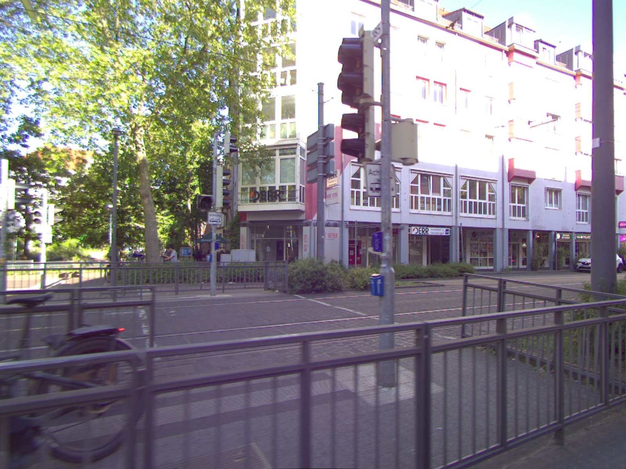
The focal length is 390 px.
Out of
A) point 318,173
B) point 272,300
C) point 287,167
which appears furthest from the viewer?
point 287,167

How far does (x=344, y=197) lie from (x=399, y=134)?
17923 mm

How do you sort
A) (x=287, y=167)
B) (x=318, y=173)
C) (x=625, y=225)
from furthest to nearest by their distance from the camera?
(x=625, y=225)
(x=287, y=167)
(x=318, y=173)

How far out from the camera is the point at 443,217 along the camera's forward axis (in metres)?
25.3

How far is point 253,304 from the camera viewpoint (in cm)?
895

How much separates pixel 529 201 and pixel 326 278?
79.2ft

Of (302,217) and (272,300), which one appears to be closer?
(272,300)

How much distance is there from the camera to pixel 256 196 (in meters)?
21.0

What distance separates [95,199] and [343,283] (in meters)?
20.5

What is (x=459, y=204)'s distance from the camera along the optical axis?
85.4 feet

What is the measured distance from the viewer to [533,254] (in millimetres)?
28660

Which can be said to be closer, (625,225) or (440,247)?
(440,247)

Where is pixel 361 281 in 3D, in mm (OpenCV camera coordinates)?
(1583, 1469, 12587)

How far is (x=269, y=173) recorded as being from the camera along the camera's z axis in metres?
20.9

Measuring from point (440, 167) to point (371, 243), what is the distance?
27.3ft

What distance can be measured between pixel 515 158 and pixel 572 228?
9434mm

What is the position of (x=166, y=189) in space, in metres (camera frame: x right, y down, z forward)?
(-14.67, -4.30, 38.87)

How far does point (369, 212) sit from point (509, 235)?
52.5 ft

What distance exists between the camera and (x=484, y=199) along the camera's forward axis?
89.3 ft

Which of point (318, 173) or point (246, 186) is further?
point (246, 186)

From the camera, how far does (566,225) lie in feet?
103

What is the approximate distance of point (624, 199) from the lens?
35.7 metres

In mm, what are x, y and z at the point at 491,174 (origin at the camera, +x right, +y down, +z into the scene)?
(12874, -4191, 27479)
